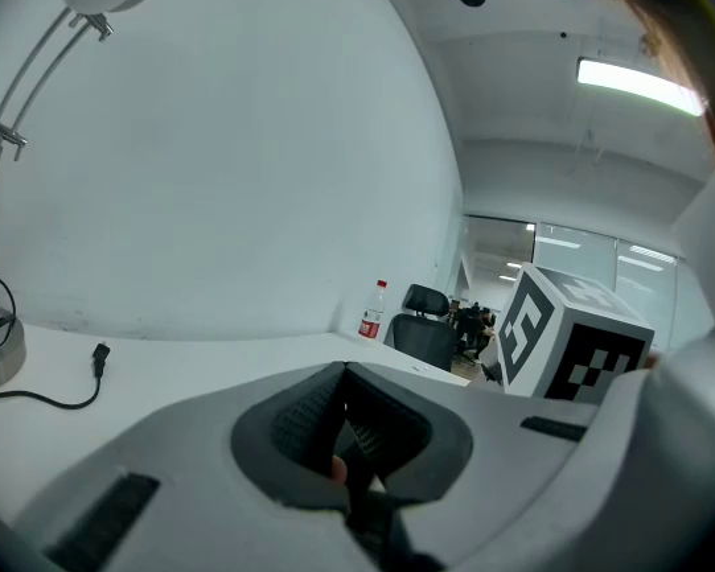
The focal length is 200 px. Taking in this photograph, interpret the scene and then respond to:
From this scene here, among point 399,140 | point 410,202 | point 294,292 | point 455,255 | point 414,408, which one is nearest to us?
point 414,408

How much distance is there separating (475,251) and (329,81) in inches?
210.26

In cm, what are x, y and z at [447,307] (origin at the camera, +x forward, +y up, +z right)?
(139.4, -16.0, 65.0)

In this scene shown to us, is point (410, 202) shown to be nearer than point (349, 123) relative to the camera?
No

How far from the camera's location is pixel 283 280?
491mm

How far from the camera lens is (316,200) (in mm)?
504

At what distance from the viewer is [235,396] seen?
0.068m

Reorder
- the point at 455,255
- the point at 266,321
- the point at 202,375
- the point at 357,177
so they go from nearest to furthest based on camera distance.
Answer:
the point at 202,375, the point at 266,321, the point at 357,177, the point at 455,255

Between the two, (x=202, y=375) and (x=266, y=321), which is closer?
(x=202, y=375)

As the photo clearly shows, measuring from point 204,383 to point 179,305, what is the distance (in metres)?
0.169

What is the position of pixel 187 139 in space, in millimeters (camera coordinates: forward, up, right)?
(224, 254, -300)

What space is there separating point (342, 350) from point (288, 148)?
1.840 feet

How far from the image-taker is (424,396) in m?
0.076

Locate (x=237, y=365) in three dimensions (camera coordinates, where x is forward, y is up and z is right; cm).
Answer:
(31.7, -14.8, -21.5)

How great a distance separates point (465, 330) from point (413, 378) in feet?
17.702

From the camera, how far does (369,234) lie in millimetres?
755

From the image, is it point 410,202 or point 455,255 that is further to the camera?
point 455,255

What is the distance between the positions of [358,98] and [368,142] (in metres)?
0.157

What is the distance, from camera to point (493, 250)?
172.72 inches

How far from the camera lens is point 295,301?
21.38 inches

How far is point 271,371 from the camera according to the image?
346 millimetres

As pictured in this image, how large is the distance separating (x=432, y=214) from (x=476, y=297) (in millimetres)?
4764

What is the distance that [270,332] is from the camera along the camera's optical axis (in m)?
0.496
